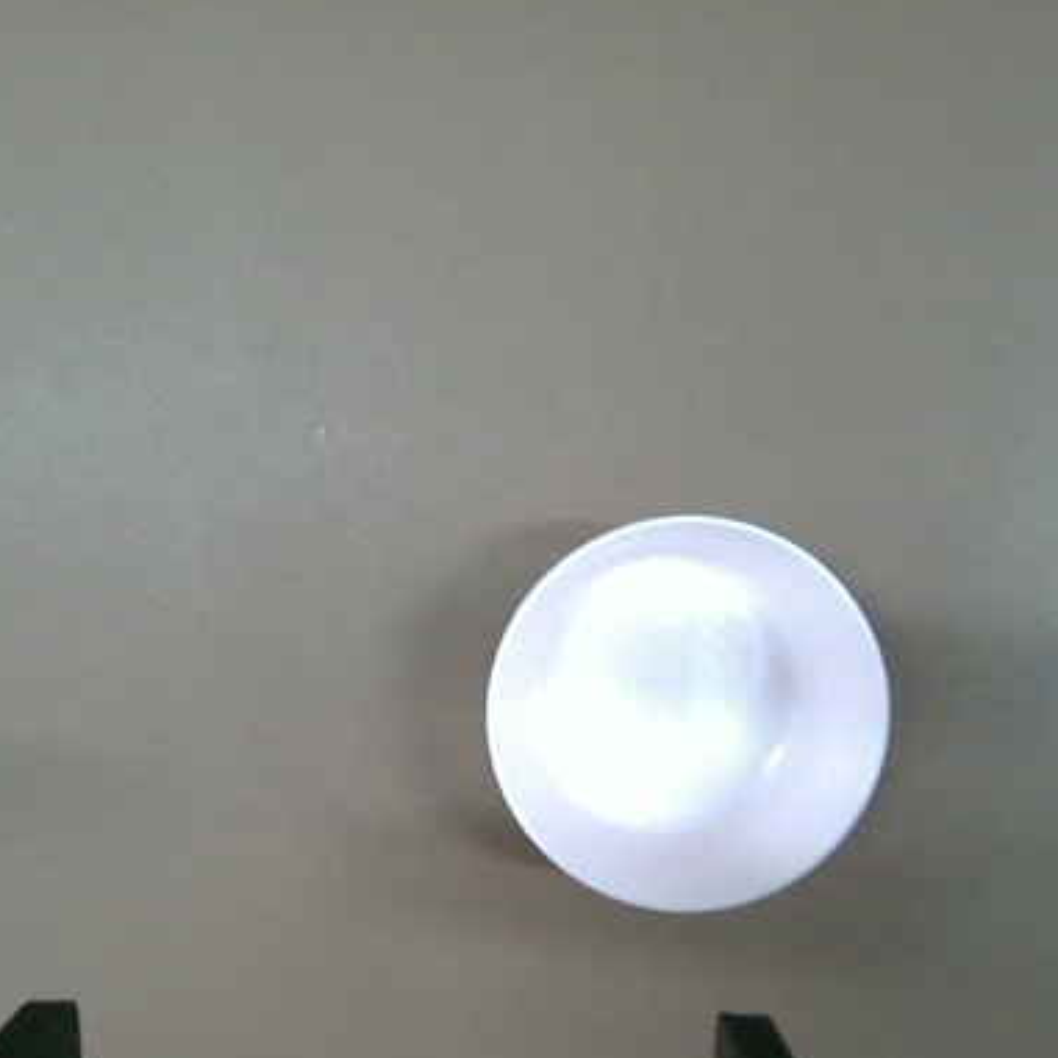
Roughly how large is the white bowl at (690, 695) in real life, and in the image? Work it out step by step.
Real size ≈ 12.5 cm
Edges: (487, 713), (887, 713)
Size in pixels = 887 - 487 = 400 px
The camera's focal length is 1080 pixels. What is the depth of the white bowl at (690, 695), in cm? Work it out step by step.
Depth = focal length × real size / size in pixels = 1080 × 12.5 / 400 = 33.8 cm
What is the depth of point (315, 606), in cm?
36.3
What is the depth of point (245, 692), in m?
0.366
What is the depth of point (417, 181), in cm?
34.8
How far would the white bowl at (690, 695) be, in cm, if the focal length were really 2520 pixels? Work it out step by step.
Depth = focal length × real size / size in pixels = 2520 × 12.5 / 400 = 78.8 cm
